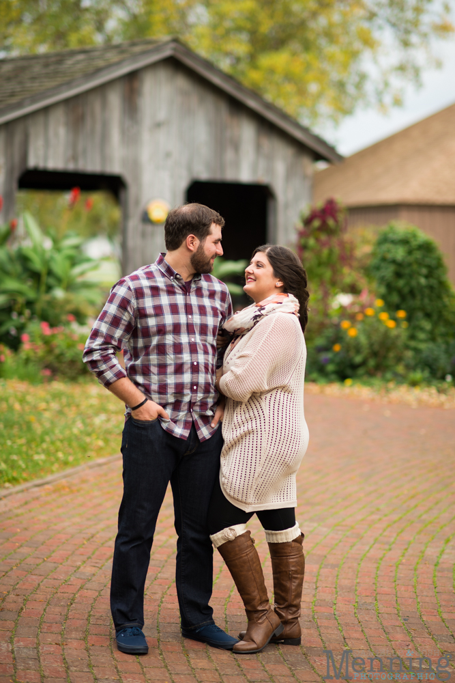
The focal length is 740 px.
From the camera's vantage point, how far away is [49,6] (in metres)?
27.9

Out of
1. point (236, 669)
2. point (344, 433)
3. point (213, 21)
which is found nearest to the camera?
point (236, 669)

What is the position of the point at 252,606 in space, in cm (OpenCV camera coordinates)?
(11, 119, 333)

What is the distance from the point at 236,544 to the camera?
328cm

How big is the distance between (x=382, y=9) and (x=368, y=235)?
13.1 metres

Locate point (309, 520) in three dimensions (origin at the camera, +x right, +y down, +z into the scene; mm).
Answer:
(590, 1291, 5316)

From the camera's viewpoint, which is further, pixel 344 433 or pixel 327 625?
pixel 344 433

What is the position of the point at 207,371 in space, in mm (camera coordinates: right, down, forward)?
(-92, 134, 3316)

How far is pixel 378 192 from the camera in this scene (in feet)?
87.8

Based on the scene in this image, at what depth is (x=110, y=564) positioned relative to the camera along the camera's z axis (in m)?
4.32

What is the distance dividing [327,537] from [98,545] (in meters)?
1.52

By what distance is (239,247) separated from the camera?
19.9 metres

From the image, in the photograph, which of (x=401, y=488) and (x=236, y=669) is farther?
(x=401, y=488)

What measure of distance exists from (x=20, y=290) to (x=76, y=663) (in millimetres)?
8293

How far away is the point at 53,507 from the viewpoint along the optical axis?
5.37 meters

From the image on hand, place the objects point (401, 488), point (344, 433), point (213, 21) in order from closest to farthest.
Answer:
point (401, 488) < point (344, 433) < point (213, 21)

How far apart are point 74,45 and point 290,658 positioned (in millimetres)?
27462

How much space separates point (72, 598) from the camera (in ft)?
12.6

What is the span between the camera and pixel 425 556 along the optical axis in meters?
4.67

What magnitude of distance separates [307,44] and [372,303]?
1833 centimetres

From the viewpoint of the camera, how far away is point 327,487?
6.18 m

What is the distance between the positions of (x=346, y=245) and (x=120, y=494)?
27.7ft
